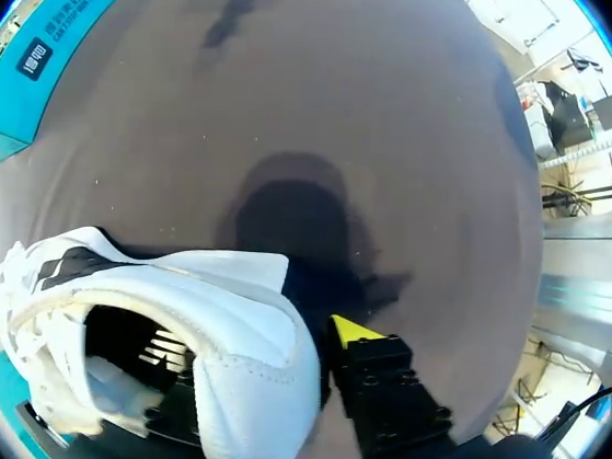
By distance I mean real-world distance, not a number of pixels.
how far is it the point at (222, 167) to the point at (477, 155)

Approx. 20.8 cm.

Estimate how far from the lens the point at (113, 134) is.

Approx. 13.2 cm.

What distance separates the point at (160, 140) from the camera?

Approx. 13.6 cm.

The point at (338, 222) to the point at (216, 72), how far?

Approx. 14.8 cm.

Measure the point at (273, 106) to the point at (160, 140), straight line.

Approx. 8.6 cm.

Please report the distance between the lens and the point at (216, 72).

Approx. 14.0 cm.

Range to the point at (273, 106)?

Approx. 14.2 cm.

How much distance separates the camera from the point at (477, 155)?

Approx. 15.5 cm.

